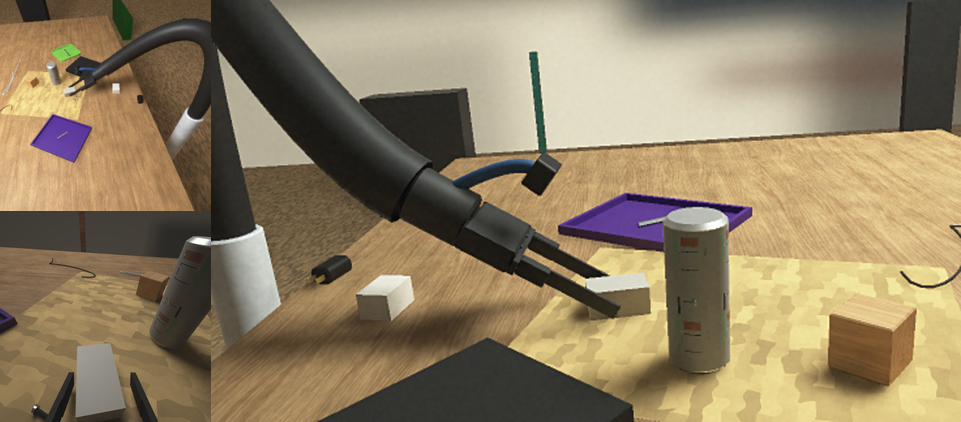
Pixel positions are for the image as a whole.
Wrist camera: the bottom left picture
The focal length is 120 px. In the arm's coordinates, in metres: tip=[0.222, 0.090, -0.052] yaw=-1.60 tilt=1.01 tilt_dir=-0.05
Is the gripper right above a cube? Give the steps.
Cube: pixel (152, 285)
Going straight down, the gripper lands at: (101, 384)
Error right in the picture ≈ 0.107 m
Error up in the picture ≈ 0.189 m
Picture right, in the arm's axes = (cos(yaw), sin(yaw)) = (cos(-1.60), sin(-1.60)) = (-0.029, -1.000)
Picture up, in the arm's axes = (-sin(yaw), cos(yaw)) = (1.000, -0.029)
Move = error right × picture right + error up × picture up = 0.107 × (-0.029, -1.000) + 0.189 × (1.000, -0.029) = (0.186, -0.112) m
Goal = tip + move = (0.222, 0.090) + (0.186, -0.112) = (0.408, -0.022) m
Length of the move = √(0.186² + (-0.112)²) = 0.217 m
Lined up (within 0.02 m)? 0.217 ≥ 0.02, so no
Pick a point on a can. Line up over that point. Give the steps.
Can: pixel (185, 296)
Going straight down, the gripper lands at: (101, 384)
Error right in the picture ≈ 0.083 m
Error up in the picture ≈ 0.054 m
Picture right, in the arm's axes = (cos(yaw), sin(yaw)) = (cos(-1.60), sin(-1.60)) = (-0.029, -1.000)
Picture up, in the arm's axes = (-sin(yaw), cos(yaw)) = (1.000, -0.029)
Move = error right × picture right + error up × picture up = 0.083 × (-0.029, -1.000) + 0.054 × (1.000, -0.029) = (0.052, -0.085) m
Goal = tip + move = (0.222, 0.090) + (0.052, -0.085) = (0.274, 0.005) m
Length of the move = √(0.052² + (-0.085)²) = 0.100 m
Already lined up (within 0.02 m)? 0.100 ≥ 0.02, so no
